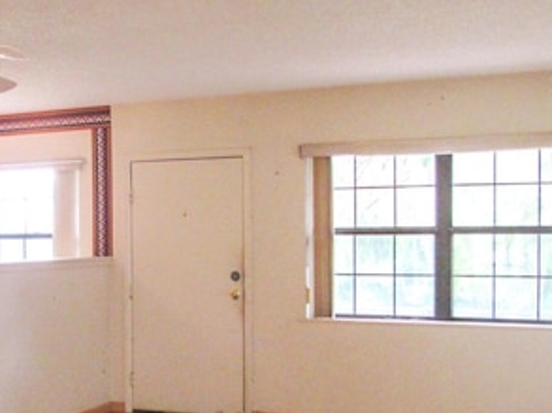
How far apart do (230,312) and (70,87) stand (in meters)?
1.94

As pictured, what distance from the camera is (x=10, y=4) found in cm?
348

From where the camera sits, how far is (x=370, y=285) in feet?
19.3

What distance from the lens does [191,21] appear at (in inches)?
153

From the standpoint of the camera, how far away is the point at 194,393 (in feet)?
19.5

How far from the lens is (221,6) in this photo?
3.67 meters

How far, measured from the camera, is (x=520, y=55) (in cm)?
496

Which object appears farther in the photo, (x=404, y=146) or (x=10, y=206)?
(x=10, y=206)

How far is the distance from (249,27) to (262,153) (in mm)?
1920

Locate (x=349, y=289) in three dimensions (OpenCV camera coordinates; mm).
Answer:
(507, 591, 5913)

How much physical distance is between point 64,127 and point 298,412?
284 centimetres

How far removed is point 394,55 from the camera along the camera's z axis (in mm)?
4810

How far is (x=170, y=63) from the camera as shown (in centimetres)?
478

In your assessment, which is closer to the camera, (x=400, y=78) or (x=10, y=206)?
(x=400, y=78)

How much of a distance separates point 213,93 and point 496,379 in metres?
2.68

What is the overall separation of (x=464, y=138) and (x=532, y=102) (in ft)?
1.45

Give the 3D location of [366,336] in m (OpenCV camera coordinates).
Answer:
(0.60, 0.88, 5.66)

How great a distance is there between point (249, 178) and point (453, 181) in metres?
1.37

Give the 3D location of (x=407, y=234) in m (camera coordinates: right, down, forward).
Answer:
(0.88, 0.20, 5.80)

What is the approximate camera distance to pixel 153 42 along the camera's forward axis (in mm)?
4271
